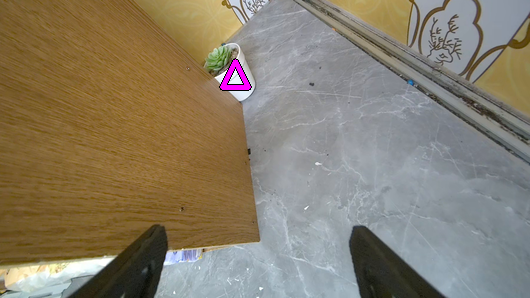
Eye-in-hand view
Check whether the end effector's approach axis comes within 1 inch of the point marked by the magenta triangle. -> no
